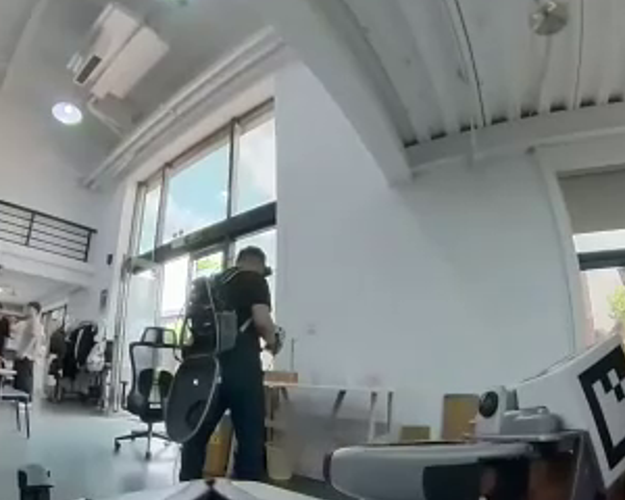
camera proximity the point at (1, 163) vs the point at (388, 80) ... the point at (388, 80)
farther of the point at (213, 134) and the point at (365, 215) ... the point at (213, 134)
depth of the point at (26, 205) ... 4.33 m
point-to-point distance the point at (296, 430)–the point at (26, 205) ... 6.01 m
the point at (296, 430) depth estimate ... 2.26 m
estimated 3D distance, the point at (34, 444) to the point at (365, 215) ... 3.40 m
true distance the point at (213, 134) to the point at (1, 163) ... 4.02 m
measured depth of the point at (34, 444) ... 1.50 m
